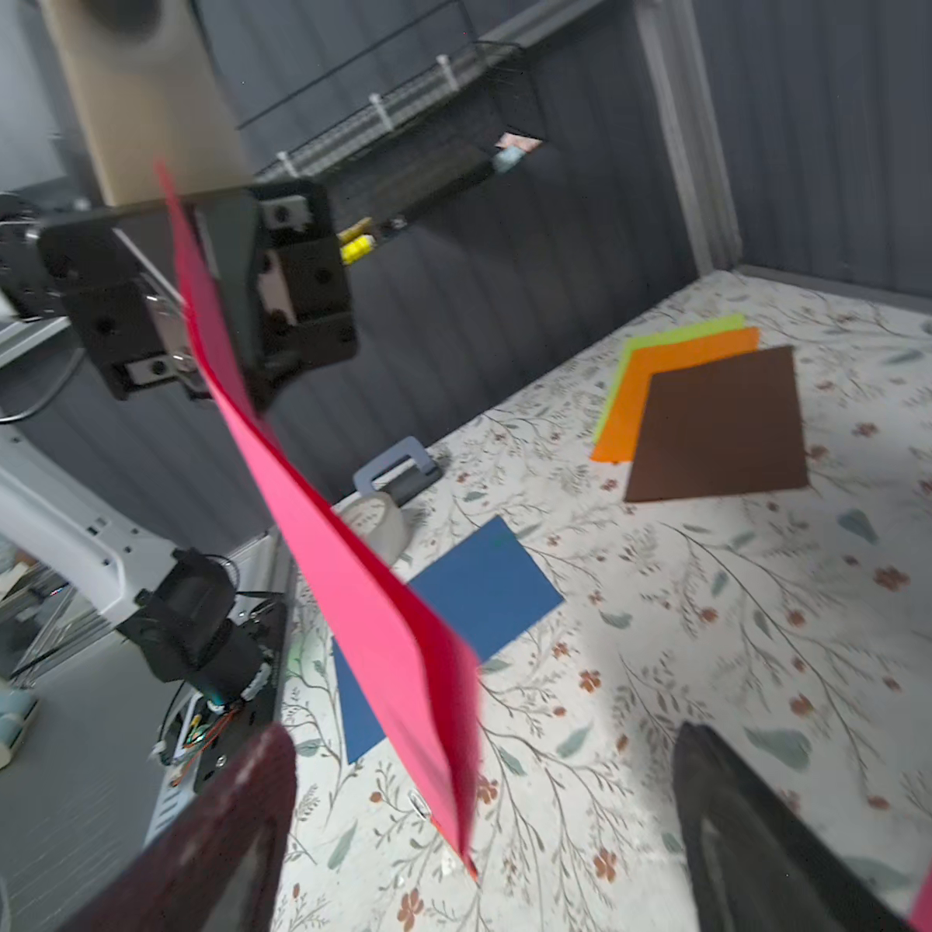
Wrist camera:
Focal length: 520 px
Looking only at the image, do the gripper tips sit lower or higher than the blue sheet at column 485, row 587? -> Lower.
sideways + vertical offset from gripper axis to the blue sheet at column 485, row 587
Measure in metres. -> Left by 0.008 metres; down by 0.231 metres.
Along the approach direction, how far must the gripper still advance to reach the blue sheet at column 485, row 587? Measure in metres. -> About 0.325 metres.
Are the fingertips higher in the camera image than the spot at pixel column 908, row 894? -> Yes.
